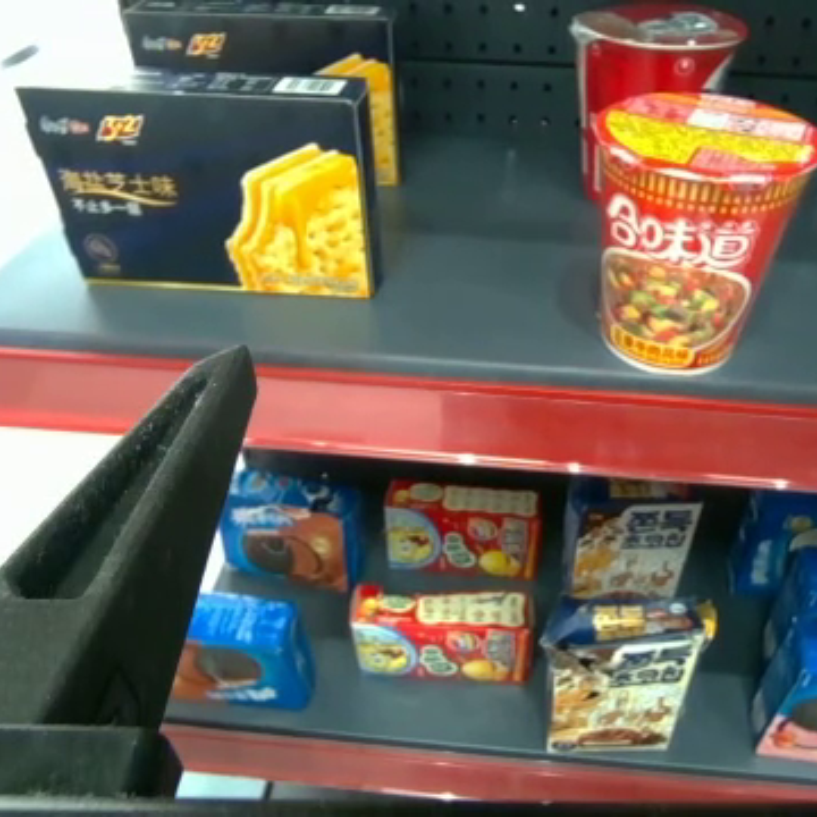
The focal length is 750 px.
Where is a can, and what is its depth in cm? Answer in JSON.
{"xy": [713, 157], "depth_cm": 28.1}
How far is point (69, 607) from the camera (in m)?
0.079
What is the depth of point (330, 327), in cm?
36.0
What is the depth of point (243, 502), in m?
0.668
